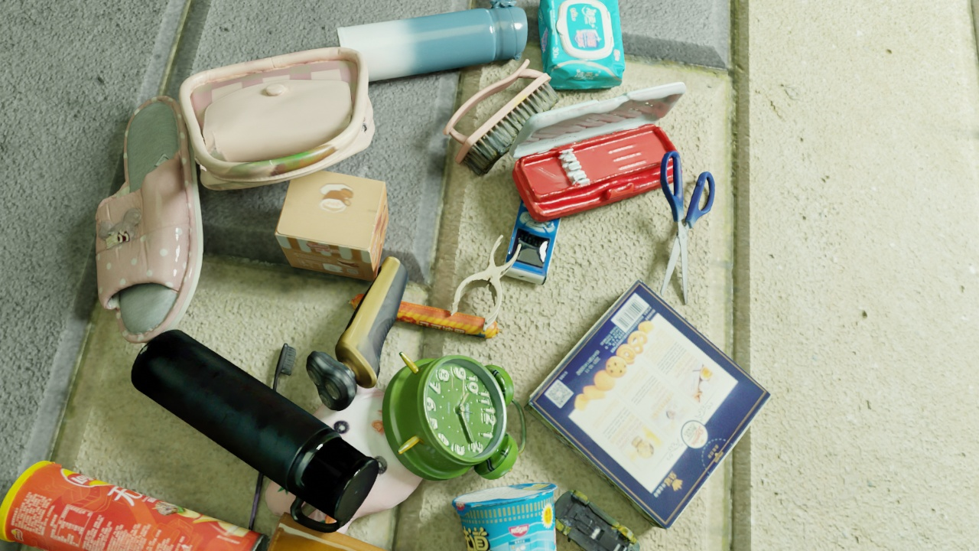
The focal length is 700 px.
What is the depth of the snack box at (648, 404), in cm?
71.7
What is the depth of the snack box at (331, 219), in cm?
71.9
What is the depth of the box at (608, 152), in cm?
75.7
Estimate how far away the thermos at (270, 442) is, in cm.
63.7
